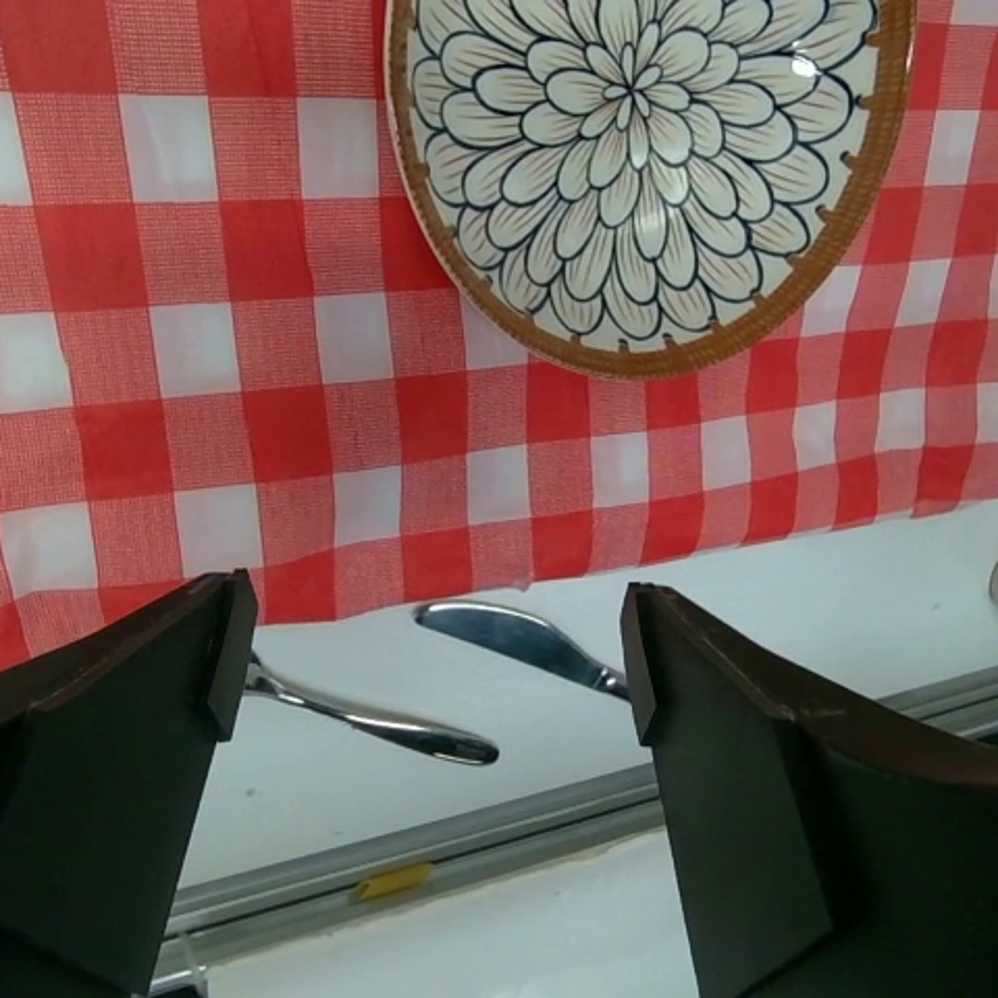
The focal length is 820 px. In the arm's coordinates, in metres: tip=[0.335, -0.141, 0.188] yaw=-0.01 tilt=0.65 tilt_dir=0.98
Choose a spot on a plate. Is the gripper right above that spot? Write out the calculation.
Plate: pixel (633, 146)
Where the gripper would land: (274, 403)
Offset right in the picture ≈ 0.139 m
Offset up in the picture ≈ 0.089 m
Picture right, in the arm's axes = (cos(yaw), sin(yaw)) = (cos(-0.01), sin(-0.01)) = (1.000, -0.010)
Picture up, in the arm's axes = (-sin(yaw), cos(yaw)) = (0.010, 1.000)
Move = offset right · picture right + offset up · picture up = 0.139 · (1.000, -0.010) + 0.089 · (0.010, 1.000) = (0.140, 0.088) m
New position = tip + move = (0.335, -0.141) + (0.140, 0.088) = (0.475, -0.053) m
Distance to move = √(0.140² + 0.088²) = 0.165 m
Lined up (within 0.02 m)? 0.165 ≥ 0.02, so no
